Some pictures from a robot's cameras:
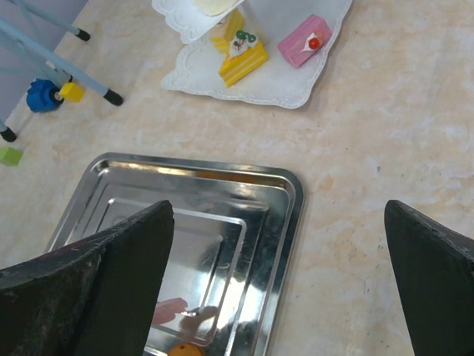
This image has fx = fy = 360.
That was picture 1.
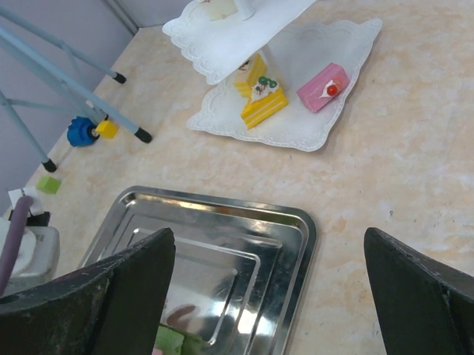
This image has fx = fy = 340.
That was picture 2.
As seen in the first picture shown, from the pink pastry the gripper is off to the left.
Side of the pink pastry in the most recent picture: right.
